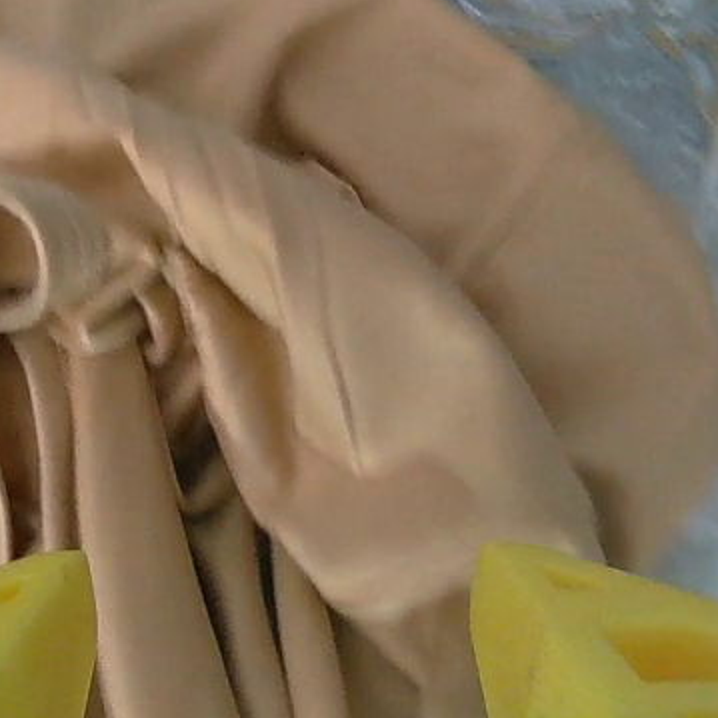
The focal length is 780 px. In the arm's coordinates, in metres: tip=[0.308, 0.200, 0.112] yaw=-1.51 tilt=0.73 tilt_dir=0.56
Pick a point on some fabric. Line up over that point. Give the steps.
Fabric: pixel (247, 289)
Spot straight below the gripper: (397, 531)
Gap right in the image ≈ -0.022 m
Gap up in the image ≈ 0.044 m
Image right, in the arm's axes = (cos(yaw), sin(yaw)) = (cos(-1.51), sin(-1.51)) = (0.061, -0.998)
Image up, in the arm's axes = (-sin(yaw), cos(yaw)) = (0.998, 0.061)
Move = gap right × image right + gap up × image up = -0.022 × (0.061, -0.998) + 0.044 × (0.998, 0.061) = (0.043, 0.025) m
New position = tip + move = (0.308, 0.200) + (0.043, 0.025) = (0.351, 0.225) m
Distance to move = √(0.043² + 0.025²) = 0.050 m
Lined up before the move (within 0.02 m)? 0.050 ≥ 0.02, so no
